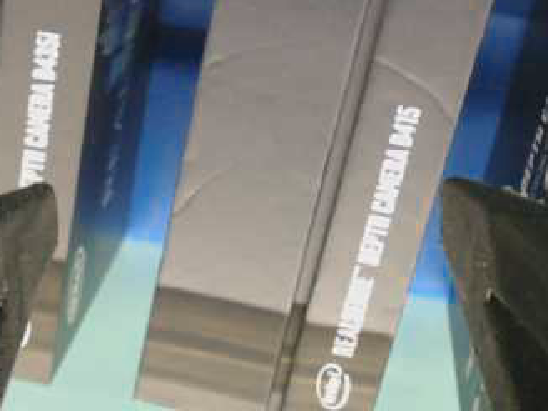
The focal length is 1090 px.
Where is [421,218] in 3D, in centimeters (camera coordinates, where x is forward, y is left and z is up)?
(23.0, -3.1, -0.3)

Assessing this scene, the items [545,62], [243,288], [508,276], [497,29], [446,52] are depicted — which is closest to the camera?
[508,276]

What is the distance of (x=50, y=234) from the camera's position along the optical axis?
16.4cm

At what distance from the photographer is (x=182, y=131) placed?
1.063 feet

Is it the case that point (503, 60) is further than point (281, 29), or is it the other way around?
point (503, 60)

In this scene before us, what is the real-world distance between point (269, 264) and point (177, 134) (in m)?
0.10

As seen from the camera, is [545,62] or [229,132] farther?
[545,62]

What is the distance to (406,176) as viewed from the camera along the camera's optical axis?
22.7cm

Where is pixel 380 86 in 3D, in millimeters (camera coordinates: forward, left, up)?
(220, -22, 24)

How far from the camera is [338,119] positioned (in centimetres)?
22.4

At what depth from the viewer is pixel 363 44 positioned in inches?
8.57

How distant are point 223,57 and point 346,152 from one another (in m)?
0.03

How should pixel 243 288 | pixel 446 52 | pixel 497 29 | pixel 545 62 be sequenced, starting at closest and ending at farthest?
1. pixel 446 52
2. pixel 243 288
3. pixel 545 62
4. pixel 497 29

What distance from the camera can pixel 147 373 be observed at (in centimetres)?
25.0

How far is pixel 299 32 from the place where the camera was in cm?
21.8

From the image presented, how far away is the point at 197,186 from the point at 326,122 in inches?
1.23

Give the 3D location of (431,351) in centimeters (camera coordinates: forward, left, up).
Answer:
(36.0, -5.2, -4.8)

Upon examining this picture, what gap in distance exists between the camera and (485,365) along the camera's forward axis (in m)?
0.15

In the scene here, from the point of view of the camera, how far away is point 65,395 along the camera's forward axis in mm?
393

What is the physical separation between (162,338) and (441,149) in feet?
0.25

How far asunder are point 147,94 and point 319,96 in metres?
0.11

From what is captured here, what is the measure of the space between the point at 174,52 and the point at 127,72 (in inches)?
1.70

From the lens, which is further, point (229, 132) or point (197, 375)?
point (197, 375)
